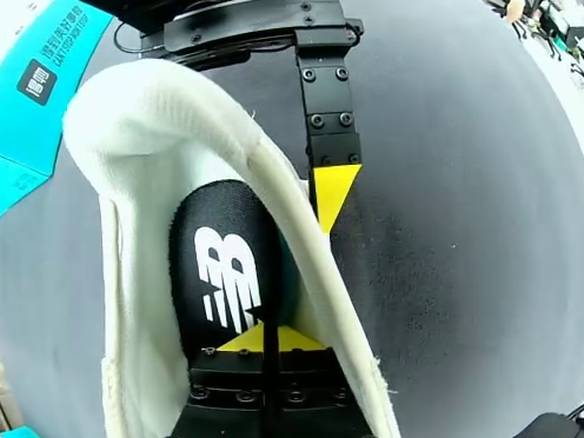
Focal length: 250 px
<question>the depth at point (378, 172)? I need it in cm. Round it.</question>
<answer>Depth: 15 cm.</answer>
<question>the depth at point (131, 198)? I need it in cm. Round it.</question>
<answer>Depth: 7 cm.</answer>
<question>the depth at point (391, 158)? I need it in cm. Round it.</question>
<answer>Depth: 15 cm.</answer>
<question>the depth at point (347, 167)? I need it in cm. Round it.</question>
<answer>Depth: 10 cm.</answer>
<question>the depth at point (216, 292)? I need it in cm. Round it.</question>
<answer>Depth: 10 cm.</answer>
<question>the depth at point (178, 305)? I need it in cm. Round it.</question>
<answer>Depth: 10 cm.</answer>
